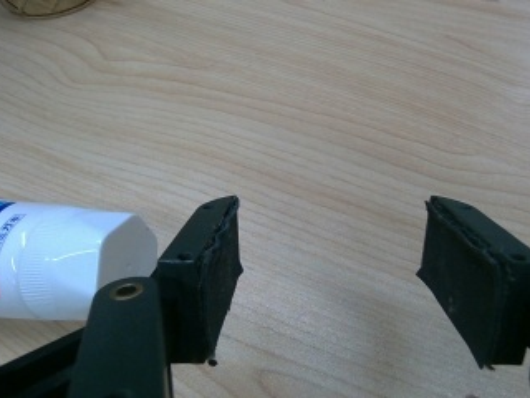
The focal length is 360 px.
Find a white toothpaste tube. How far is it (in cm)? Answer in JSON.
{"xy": [37, 252], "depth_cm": 10.8}
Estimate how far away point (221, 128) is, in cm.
18.8
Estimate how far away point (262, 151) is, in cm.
18.0
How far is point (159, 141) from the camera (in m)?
0.184
